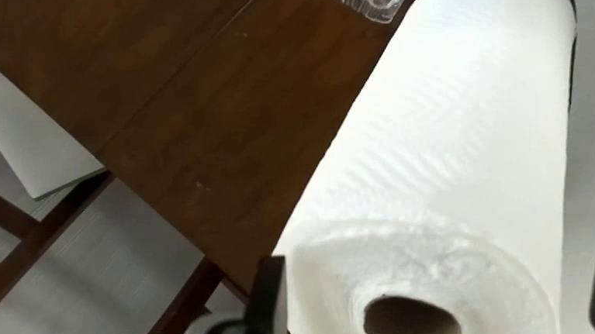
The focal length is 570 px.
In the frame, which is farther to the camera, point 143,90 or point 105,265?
point 105,265

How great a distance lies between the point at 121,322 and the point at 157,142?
0.699m

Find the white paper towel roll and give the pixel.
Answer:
(478, 123)

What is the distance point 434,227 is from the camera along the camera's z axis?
160 millimetres

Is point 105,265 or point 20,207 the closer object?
point 20,207

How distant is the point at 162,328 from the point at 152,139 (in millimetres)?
316

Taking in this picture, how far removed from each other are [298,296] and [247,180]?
1.354ft

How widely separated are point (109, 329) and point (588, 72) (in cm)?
102.2

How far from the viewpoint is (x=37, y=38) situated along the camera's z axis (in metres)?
0.578

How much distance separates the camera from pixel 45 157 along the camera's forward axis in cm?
90.4

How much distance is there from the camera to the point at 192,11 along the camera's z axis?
1.682 ft

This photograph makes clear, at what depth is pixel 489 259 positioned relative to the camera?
0.158 metres

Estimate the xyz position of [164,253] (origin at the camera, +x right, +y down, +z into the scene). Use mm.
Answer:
(-296, 195, 1277)

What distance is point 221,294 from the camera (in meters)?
0.880

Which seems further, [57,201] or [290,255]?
[57,201]

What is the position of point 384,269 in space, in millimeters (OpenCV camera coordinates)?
(26, 31, 169)

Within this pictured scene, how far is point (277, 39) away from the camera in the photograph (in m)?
0.500

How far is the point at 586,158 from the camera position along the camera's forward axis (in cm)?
46.5
